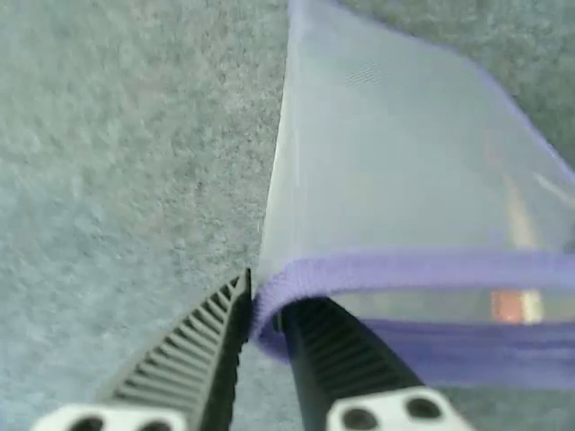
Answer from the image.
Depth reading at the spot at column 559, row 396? Approx. 26.2 cm
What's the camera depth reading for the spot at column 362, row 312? Approx. 25.4 cm
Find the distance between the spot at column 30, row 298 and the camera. Approx. 28.7 cm
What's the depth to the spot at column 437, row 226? Approx. 24.1 cm
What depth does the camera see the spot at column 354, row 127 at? Approx. 24.3 cm
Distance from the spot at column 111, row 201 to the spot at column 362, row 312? Approx. 18.5 cm
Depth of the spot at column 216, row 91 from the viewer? Approx. 27.5 cm
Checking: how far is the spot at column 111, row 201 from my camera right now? Approx. 28.2 cm
